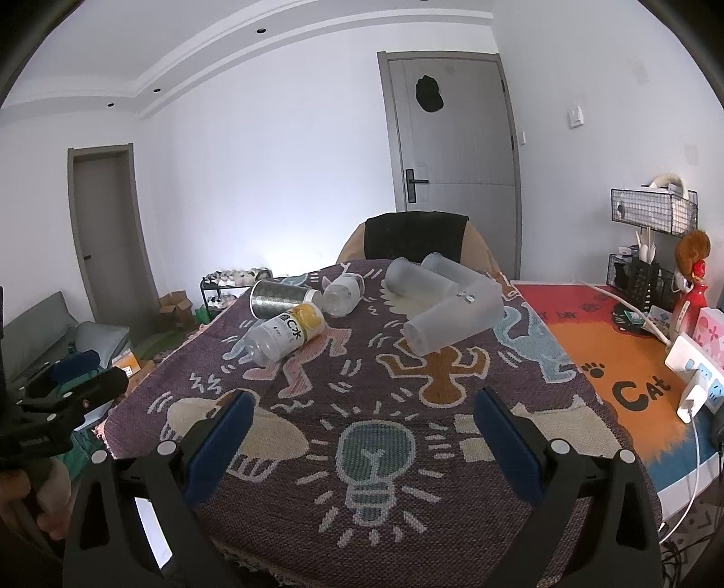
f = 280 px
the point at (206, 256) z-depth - 2.2 meters
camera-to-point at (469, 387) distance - 0.3 meters
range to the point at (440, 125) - 1.5 meters
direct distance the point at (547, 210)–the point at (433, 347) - 1.4 meters
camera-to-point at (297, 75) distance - 1.5 meters
